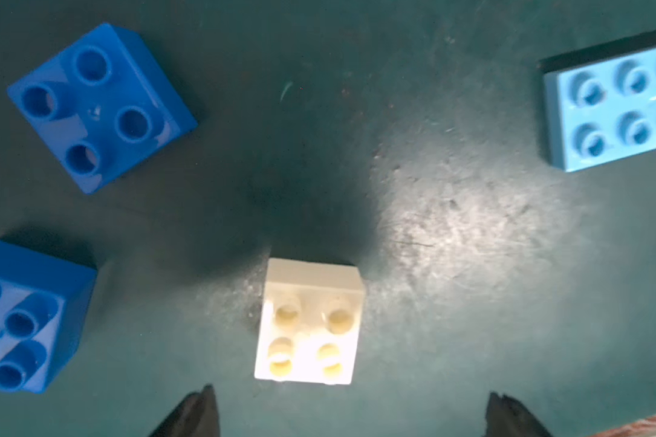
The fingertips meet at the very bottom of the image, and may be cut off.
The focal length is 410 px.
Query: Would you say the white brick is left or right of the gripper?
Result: left
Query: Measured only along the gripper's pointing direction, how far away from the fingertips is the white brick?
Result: 0.033 meters
